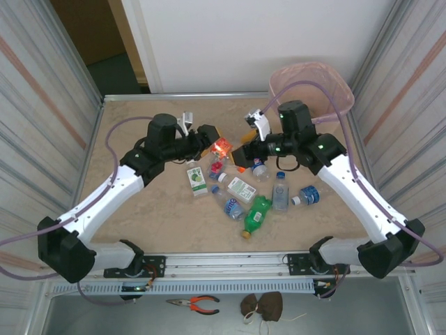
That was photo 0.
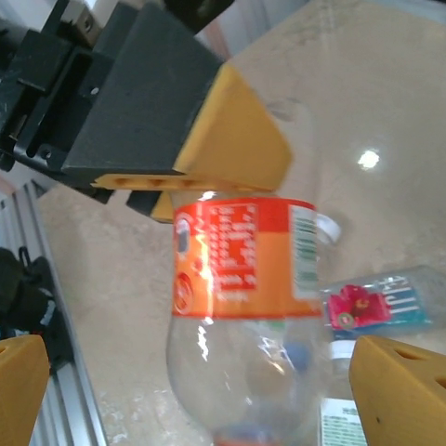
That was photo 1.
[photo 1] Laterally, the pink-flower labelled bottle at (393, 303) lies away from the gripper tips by 17.1 centimetres right.
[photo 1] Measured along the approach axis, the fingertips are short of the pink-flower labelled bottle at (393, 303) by 18.6 centimetres.
